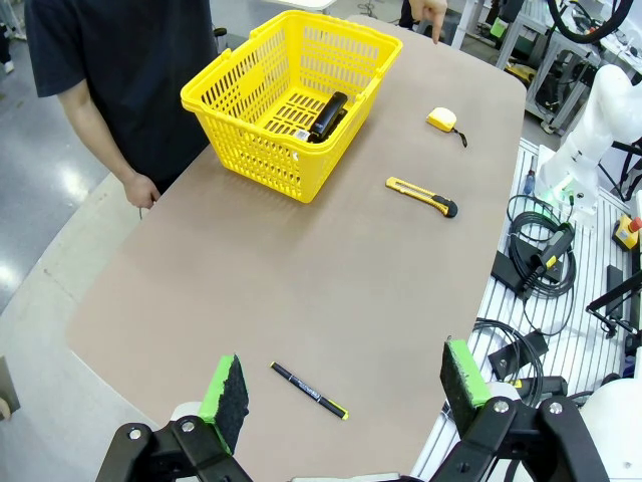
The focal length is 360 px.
I need to know: is pixel 398,102 over 1 meter from the camera? Answer in JSON.
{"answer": false}
what is distance of pixel 557,107 to the camera
Give it in m. Roughly is fine. Answer in JSON.
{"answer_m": 2.01}
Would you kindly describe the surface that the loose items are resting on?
They are resting on a smooth, light brown tabletop.
For this image, determine the depth of the yellow-and-black utility knife at 422,196. Give it in m. Roughly is fine. Answer in JSON.
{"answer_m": 0.66}
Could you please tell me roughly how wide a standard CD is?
About 12 centimetres
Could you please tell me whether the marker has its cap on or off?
The marker has its cap on.
What is the Euclidean distance between the thin black pen at 308,389 and the black stapler at 327,114 in m? Roughly is fine. Answer in JSON.
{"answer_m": 0.50}
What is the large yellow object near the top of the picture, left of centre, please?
A plastic basket
